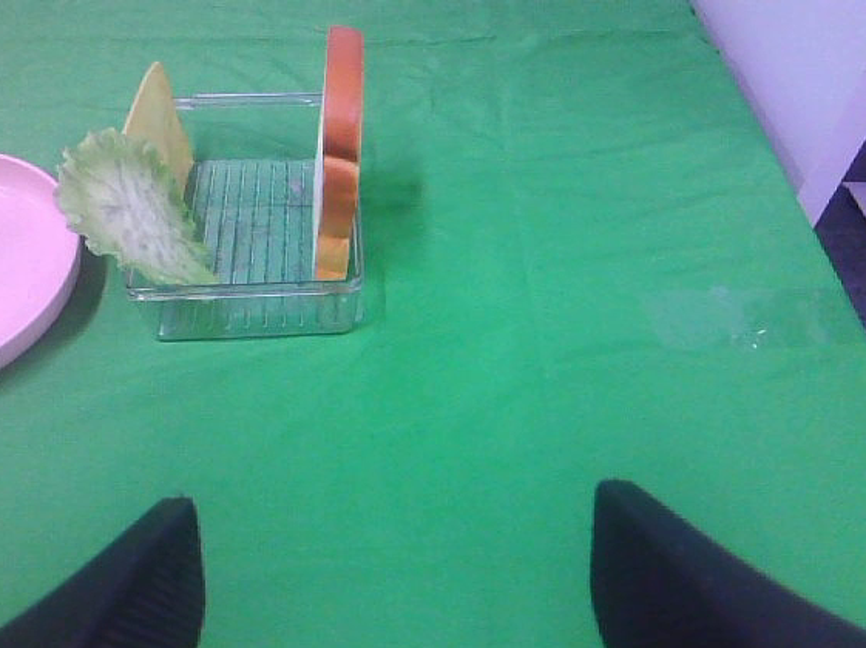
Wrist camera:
The lettuce leaf would linger in the frame longest under a pan in which direction, left or right?
Options: right | left
left
Cutting the print down the middle and keeping only the left piece, would you still have most of the lettuce leaf?
Options: yes | no
yes
